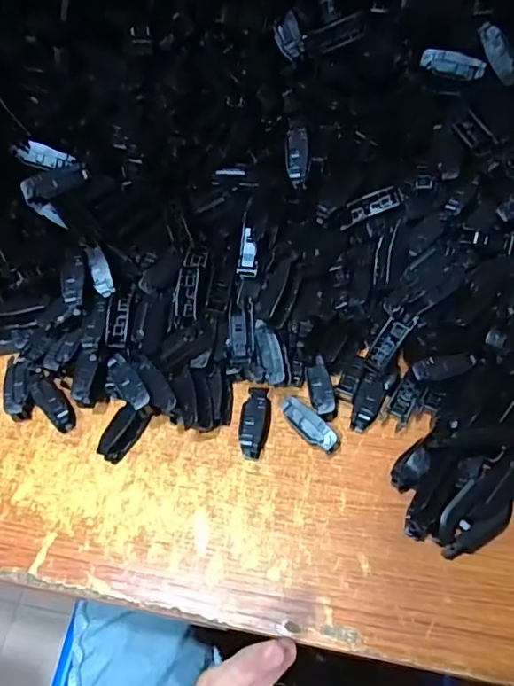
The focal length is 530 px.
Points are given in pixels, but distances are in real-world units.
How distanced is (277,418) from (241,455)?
3.8 cm

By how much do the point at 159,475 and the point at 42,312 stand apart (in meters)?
0.146

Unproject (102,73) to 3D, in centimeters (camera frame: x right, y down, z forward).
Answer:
(-11.2, -19.5, 38.5)

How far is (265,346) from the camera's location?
37.3 cm

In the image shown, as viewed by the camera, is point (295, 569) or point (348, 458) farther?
point (348, 458)

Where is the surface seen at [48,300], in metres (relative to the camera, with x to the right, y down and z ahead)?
(-0.154, -0.032, 0.393)

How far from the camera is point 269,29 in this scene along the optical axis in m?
0.395

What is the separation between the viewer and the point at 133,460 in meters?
0.375

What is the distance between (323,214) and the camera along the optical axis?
39.5 cm

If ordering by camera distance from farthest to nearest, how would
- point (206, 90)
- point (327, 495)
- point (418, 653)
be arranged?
point (206, 90), point (327, 495), point (418, 653)

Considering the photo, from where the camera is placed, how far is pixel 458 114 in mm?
406

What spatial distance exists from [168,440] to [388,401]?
0.524 ft

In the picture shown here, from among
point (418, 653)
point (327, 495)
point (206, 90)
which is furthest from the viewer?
point (206, 90)

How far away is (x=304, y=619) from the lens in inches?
12.52

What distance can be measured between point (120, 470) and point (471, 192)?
0.329 m

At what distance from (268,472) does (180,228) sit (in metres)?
0.193

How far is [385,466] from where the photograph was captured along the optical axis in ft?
1.197

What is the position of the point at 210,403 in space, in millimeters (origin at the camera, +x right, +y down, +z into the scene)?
(-33, 43, 378)

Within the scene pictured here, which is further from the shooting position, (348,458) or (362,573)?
(348,458)

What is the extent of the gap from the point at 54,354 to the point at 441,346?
0.276 meters

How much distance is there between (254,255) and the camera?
1.268 feet

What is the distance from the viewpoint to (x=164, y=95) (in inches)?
14.97

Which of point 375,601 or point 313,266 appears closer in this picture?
point 375,601
